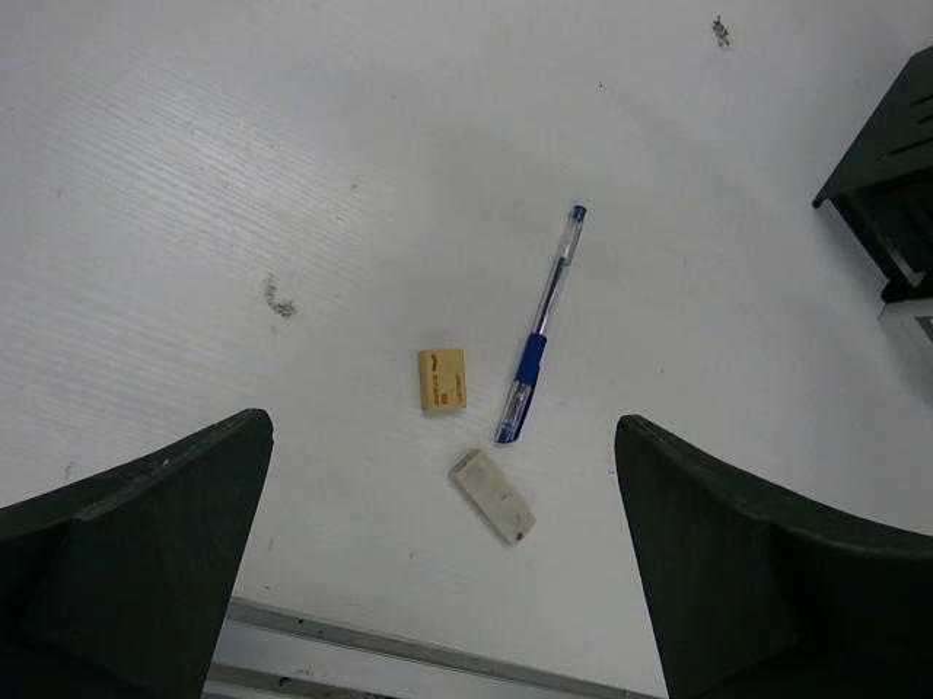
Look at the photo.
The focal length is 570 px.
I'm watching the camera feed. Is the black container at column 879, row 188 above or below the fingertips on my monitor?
Above
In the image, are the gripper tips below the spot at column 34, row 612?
No
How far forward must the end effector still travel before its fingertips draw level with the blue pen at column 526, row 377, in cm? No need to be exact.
~11 cm
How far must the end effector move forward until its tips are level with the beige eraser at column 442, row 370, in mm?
~101 mm
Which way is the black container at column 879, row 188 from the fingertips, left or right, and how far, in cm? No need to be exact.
Right by 29 cm
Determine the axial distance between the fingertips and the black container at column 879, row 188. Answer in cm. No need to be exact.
~26 cm
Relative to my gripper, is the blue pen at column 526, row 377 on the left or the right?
Right
